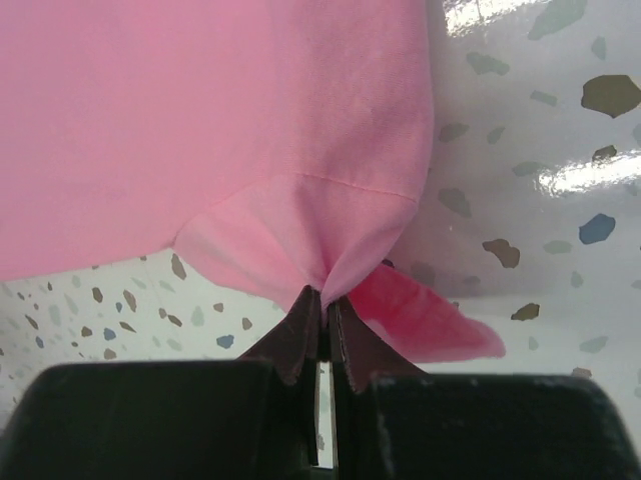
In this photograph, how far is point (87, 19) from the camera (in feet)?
0.768

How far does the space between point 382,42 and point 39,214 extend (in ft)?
0.983

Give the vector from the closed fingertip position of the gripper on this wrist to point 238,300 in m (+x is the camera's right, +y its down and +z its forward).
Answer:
(-0.062, 0.020, 0.129)

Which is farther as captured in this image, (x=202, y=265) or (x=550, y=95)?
(x=202, y=265)

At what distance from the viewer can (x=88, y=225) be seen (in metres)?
0.299

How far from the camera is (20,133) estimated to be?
0.957 feet

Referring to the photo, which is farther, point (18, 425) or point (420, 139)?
point (420, 139)

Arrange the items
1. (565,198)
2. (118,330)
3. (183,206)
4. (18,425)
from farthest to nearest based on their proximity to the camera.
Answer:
(118,330) → (183,206) → (565,198) → (18,425)

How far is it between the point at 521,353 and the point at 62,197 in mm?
334

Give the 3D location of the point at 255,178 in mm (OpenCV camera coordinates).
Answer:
(-42, -39, 228)

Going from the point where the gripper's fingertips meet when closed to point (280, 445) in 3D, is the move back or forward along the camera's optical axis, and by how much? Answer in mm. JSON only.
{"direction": "back", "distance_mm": 99}

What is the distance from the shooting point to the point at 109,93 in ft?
0.820

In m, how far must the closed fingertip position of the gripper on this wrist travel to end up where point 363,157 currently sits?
0.080

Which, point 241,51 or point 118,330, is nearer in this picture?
point 241,51

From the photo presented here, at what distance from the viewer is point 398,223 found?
194 millimetres

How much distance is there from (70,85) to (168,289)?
155 millimetres

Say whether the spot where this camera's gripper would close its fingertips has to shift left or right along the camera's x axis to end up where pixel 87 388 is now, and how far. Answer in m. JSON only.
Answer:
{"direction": "left", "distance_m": 0.019}

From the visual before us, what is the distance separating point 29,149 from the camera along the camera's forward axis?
0.295 m

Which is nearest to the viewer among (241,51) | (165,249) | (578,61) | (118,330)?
(578,61)

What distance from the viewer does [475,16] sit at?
0.164m

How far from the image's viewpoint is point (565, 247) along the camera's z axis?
18.5 centimetres

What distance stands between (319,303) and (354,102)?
0.368 ft

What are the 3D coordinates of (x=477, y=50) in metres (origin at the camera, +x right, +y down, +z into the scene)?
(0.064, -0.084, 0.168)

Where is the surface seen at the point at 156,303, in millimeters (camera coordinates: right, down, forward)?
(-138, 46, 314)

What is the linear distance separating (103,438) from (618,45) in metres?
0.199

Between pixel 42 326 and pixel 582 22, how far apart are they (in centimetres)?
49.2

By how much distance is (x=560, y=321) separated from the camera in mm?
199
